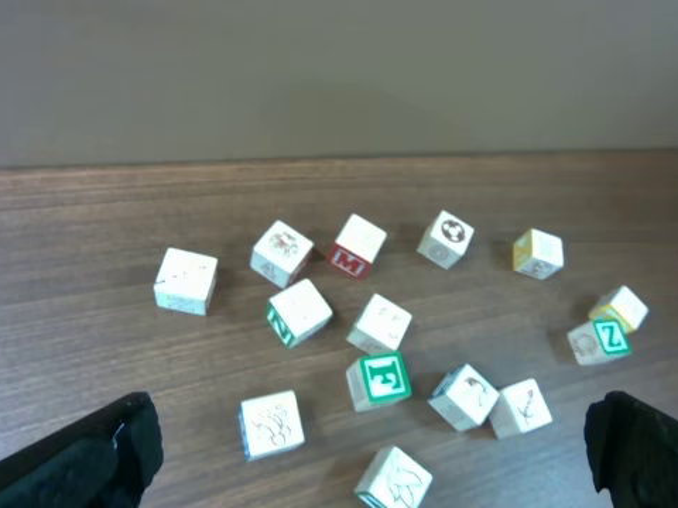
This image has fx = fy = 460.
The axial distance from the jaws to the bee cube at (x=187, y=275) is 18 centimeters.
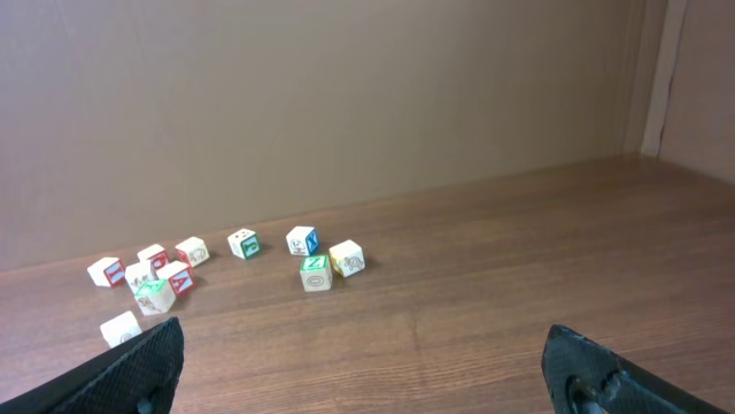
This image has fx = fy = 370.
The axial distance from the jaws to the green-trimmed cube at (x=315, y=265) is 29 centimeters.
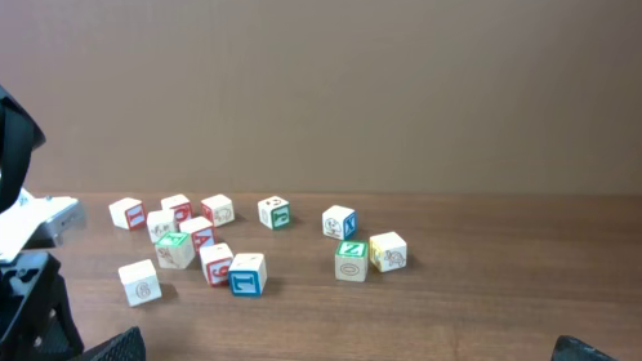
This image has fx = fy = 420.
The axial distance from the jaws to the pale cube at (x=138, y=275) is 26 centimeters.
